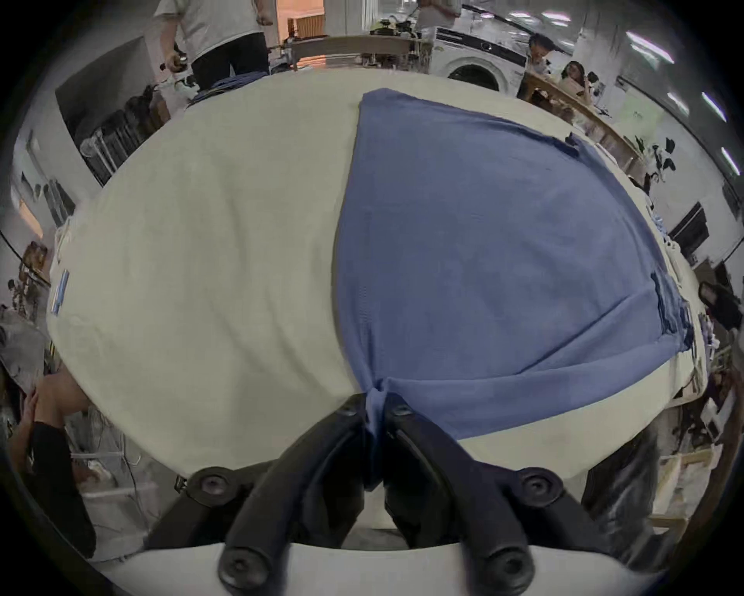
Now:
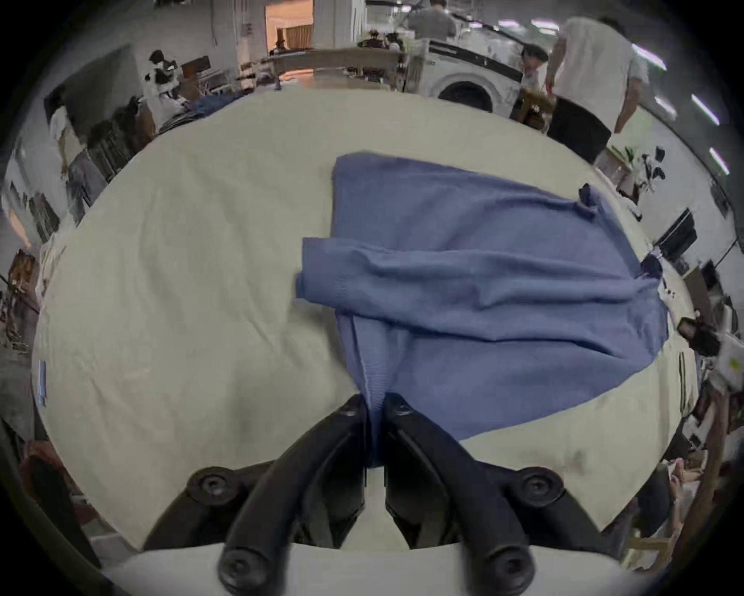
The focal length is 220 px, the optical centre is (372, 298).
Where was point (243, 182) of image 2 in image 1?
[290, 111]
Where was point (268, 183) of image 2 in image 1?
[310, 111]
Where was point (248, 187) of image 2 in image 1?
[295, 113]
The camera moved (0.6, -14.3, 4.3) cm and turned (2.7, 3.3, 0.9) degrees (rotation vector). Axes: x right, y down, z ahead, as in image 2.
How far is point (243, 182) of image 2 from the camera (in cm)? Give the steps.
Same point in image 1: (290, 111)
Lens distortion: too large to triangulate
Depth by eye ≈ 21.7 cm
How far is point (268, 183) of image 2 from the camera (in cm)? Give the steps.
Same point in image 1: (310, 111)
Lens distortion: too large to triangulate
Depth by eye ≈ 21.6 cm
